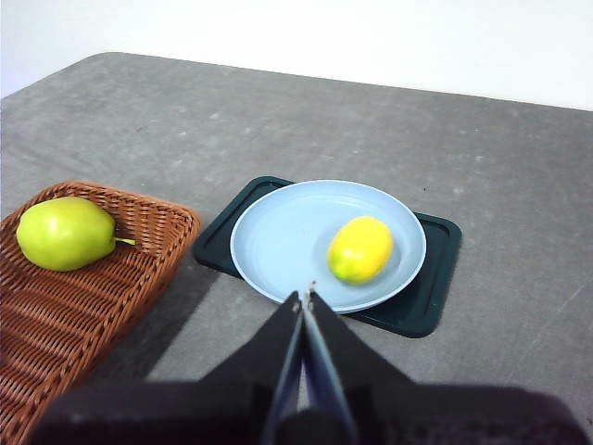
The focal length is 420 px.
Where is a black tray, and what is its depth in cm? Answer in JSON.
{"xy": [410, 314], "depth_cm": 38.4}
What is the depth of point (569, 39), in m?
0.620
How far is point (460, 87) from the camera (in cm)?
72.8
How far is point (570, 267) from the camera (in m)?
0.427
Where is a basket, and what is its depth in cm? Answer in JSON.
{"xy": [65, 319], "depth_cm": 39.2}
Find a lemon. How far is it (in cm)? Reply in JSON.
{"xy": [359, 252], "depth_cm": 37.9}
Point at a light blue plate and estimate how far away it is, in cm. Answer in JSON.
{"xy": [283, 235], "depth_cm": 46.5}
